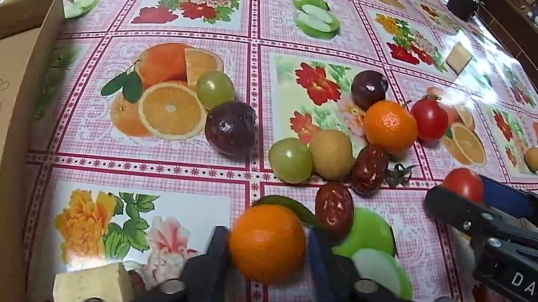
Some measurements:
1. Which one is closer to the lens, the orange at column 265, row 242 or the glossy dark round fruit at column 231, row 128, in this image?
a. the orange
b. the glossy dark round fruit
a
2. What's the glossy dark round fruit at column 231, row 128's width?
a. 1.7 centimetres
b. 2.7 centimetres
b
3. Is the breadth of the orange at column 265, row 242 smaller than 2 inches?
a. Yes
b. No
a
